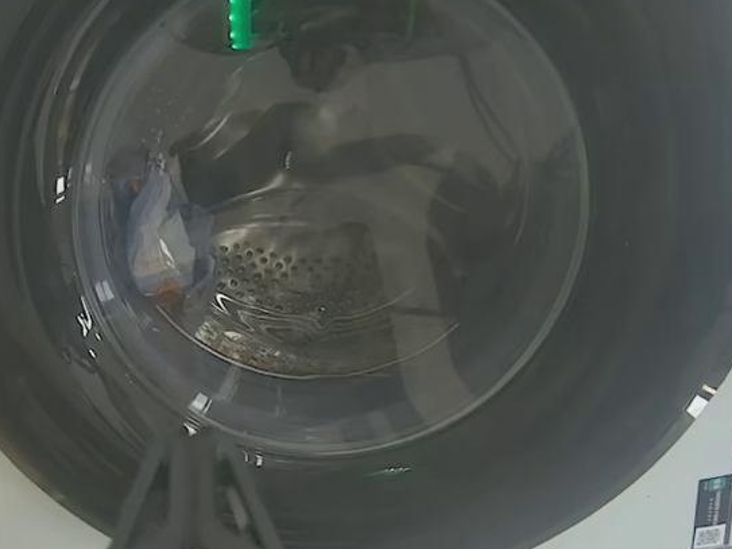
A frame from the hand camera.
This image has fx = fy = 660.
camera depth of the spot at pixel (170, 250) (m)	0.425
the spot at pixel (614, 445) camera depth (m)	0.420
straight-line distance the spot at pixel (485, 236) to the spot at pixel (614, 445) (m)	0.147
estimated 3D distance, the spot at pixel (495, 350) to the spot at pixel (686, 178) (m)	0.133
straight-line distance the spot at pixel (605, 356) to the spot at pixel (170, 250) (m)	0.273
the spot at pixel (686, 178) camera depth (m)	0.380
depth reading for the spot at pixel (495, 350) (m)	0.430
